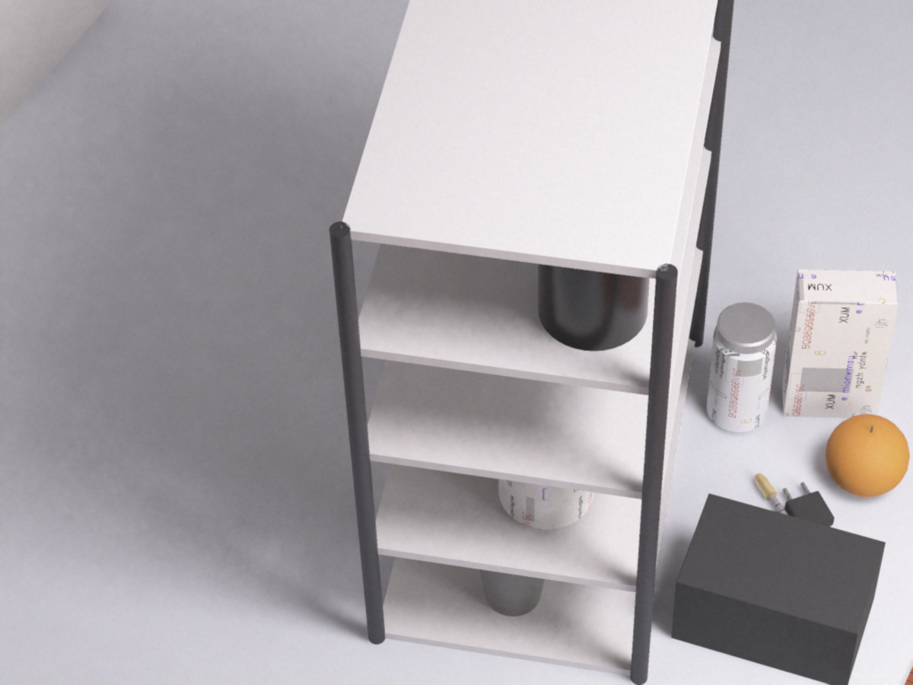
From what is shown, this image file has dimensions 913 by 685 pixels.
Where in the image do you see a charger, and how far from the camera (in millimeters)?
(809, 507), 2235 millimeters

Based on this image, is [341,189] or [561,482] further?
[341,189]

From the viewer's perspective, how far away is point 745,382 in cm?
224.6

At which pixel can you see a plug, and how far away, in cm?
(768, 492), 225.2 cm

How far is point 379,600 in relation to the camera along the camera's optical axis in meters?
2.114

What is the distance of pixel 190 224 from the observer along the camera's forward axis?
98.84 inches

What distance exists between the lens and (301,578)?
221.5cm

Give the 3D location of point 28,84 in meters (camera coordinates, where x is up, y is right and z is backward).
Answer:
(0.291, -0.482, -2.633)

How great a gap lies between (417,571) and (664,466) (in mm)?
266

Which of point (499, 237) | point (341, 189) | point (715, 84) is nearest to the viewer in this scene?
point (499, 237)

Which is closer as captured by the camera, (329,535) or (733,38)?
(329,535)

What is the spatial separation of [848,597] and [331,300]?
0.658 metres

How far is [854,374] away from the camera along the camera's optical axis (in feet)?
7.440

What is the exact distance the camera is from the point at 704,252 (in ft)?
7.458

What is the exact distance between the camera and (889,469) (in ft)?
7.253

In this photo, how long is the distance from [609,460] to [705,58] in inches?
13.48

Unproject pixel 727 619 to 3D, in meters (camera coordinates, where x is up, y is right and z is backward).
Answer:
(-0.249, 0.244, -2.106)

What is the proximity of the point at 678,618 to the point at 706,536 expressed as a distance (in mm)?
80

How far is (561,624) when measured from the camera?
216.4cm
